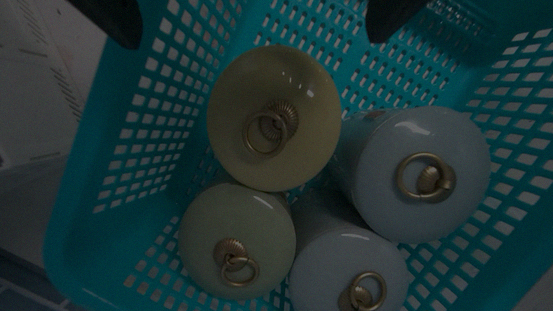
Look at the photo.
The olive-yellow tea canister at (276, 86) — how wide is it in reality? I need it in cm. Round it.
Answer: 8 cm
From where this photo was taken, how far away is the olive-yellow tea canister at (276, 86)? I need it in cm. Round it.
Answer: 13 cm
